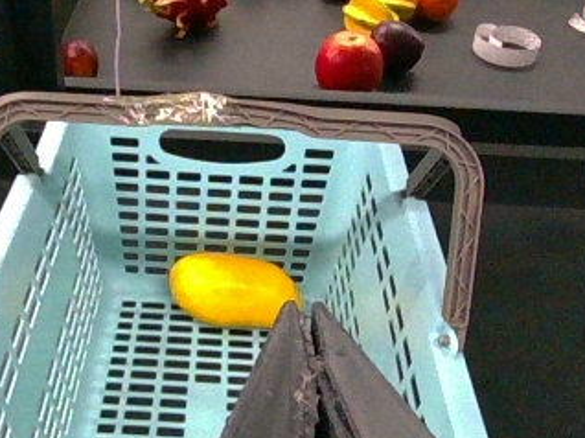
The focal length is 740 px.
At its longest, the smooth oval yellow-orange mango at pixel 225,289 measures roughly 115 millimeters.
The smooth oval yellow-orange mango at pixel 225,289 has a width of 65 millimeters.
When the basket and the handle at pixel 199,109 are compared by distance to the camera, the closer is the handle.
